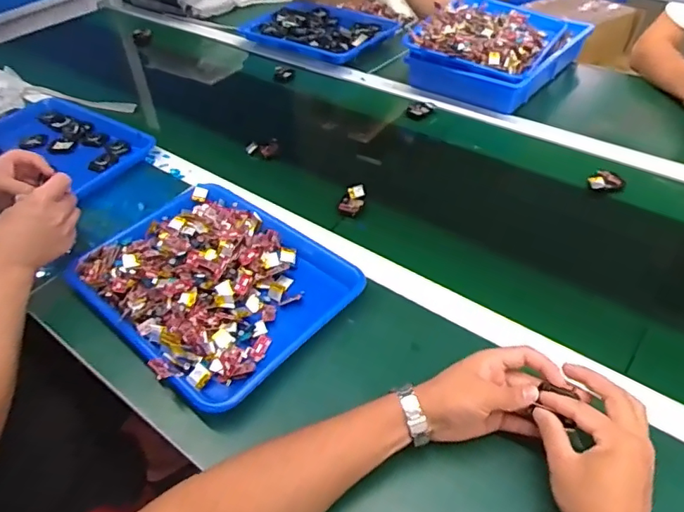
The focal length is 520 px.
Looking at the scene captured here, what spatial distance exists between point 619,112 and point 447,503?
2.654 ft

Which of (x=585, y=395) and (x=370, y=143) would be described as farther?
(x=370, y=143)

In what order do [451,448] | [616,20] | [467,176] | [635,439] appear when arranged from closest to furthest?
[635,439], [451,448], [467,176], [616,20]

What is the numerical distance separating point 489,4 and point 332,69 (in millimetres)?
344

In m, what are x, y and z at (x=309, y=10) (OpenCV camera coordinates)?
(-0.078, -0.583, 1.234)

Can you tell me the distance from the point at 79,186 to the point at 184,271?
0.29 meters

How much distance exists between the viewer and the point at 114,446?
2.778ft

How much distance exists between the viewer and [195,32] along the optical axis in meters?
1.20

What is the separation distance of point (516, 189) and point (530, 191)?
0.114 feet

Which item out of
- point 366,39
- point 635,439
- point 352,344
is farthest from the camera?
point 366,39

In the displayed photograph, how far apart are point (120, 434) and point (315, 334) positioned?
468 millimetres

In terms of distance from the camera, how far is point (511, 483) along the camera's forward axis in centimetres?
46.8

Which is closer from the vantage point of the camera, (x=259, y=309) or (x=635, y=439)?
(x=635, y=439)

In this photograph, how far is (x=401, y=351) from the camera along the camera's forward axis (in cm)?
58.7

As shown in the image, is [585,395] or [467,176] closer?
[585,395]

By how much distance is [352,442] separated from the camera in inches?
17.89

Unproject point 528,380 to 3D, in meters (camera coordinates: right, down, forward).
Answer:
(0.171, 0.114, 0.476)

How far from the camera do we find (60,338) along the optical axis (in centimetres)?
66.7

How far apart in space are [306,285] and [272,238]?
79 mm

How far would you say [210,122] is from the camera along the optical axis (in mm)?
2008

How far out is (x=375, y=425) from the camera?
461 millimetres

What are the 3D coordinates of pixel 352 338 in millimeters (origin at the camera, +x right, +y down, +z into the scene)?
(12, 94, 593)

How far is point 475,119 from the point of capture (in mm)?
940
